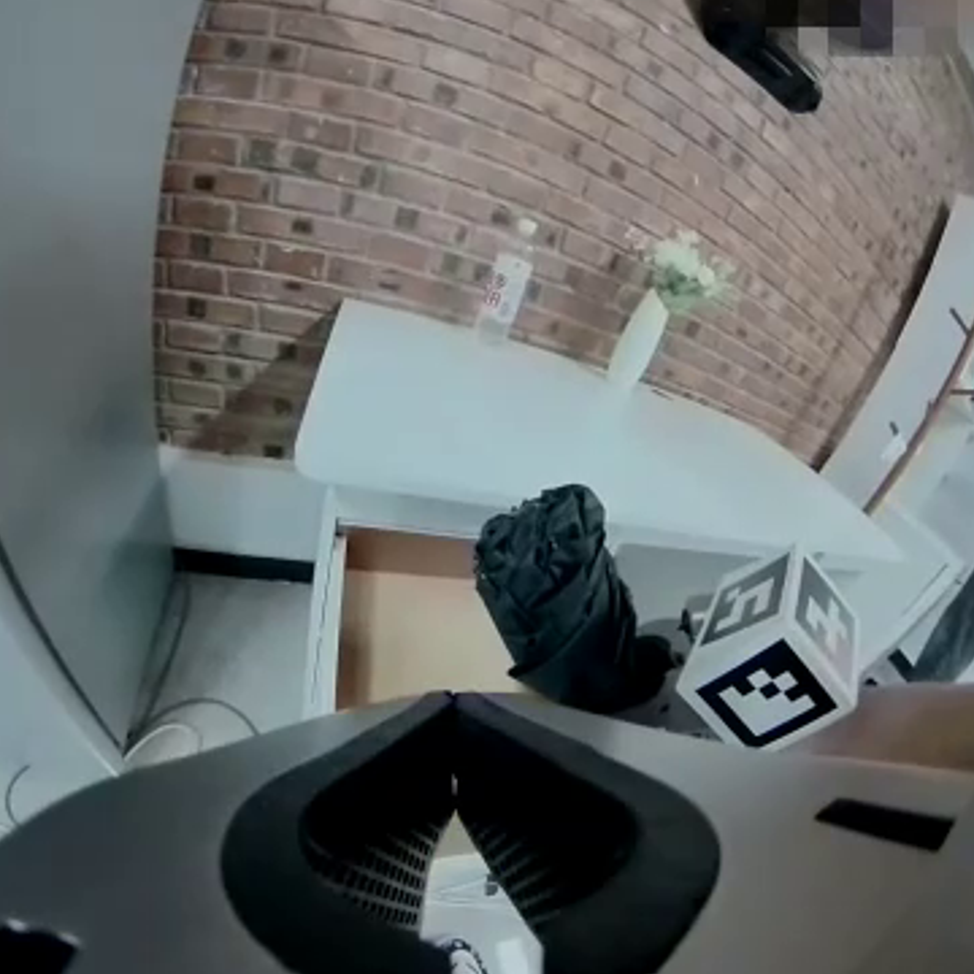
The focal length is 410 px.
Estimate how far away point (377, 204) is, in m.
0.633
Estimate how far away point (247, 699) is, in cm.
77.5
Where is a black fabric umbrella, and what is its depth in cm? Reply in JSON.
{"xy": [553, 591], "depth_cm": 21.8}
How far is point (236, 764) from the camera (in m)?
0.062
